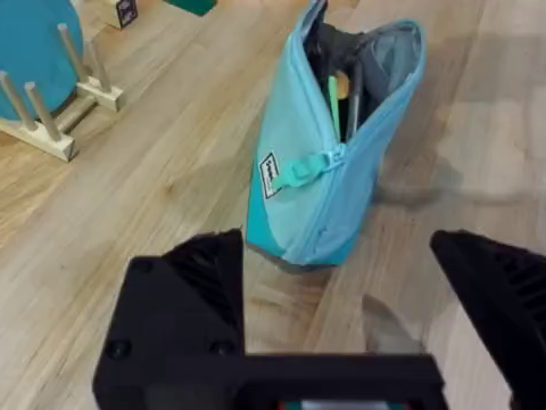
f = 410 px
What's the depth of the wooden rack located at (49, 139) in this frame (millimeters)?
I'd estimate 329 millimeters.

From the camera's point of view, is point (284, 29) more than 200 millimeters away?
yep

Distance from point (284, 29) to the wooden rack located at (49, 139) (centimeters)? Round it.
Roughly 28 centimeters in a straight line.

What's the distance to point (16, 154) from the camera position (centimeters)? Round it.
It's about 34 centimeters away.

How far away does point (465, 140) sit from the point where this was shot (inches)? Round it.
Around 16 inches.

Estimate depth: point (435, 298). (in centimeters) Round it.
About 31 centimeters.

